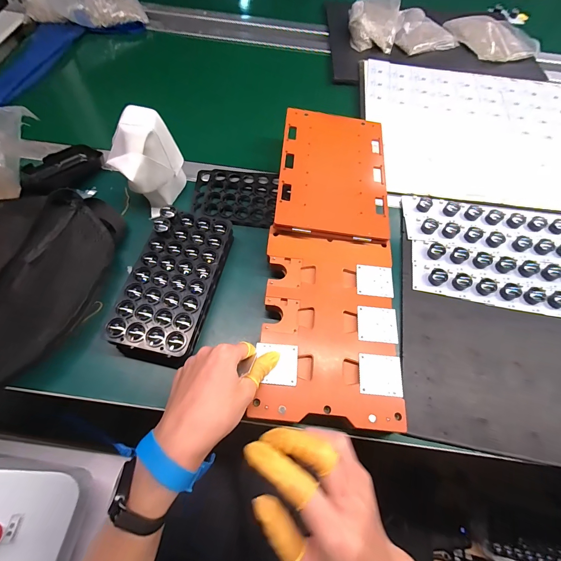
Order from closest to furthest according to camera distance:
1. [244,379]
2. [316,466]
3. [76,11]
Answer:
[316,466], [244,379], [76,11]

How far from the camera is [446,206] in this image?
0.490 meters

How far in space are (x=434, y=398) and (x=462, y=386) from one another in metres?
0.041

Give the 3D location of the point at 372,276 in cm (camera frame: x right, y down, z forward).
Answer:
(12.1, -0.5, 40.2)

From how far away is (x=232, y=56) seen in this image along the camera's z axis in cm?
70.0

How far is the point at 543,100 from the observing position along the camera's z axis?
0.633 m

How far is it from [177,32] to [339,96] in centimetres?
41.0

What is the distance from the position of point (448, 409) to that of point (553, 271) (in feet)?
0.865

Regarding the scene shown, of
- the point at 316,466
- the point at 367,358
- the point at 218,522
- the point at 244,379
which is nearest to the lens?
the point at 316,466

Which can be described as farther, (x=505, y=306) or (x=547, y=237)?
(x=547, y=237)

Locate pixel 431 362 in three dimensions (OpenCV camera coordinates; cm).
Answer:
(19.0, 10.3, 38.6)

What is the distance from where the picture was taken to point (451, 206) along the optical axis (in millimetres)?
487

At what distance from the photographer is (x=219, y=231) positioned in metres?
0.420

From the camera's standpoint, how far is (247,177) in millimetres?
510

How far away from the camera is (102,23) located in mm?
687

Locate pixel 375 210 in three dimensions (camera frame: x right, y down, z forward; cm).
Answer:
(13.3, -9.9, 43.3)

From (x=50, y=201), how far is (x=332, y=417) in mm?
452

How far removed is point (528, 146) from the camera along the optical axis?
1.881 ft

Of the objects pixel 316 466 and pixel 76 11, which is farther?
pixel 76 11

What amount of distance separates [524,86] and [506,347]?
1.954 ft

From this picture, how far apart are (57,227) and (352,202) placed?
39.8 cm

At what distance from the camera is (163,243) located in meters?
0.407

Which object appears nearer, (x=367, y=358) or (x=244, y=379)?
(x=244, y=379)
